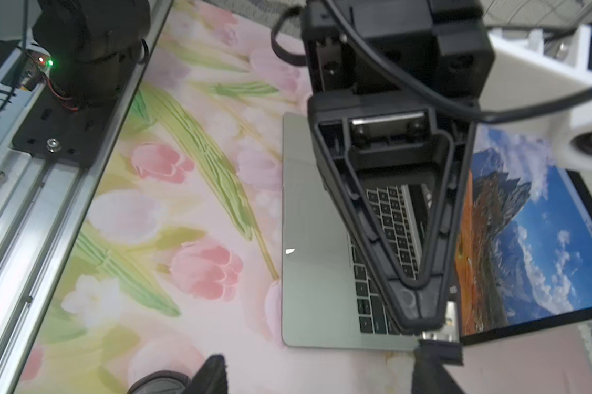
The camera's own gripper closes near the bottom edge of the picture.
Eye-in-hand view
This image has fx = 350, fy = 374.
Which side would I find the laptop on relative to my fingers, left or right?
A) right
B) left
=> A
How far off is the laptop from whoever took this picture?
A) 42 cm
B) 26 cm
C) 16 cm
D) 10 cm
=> A
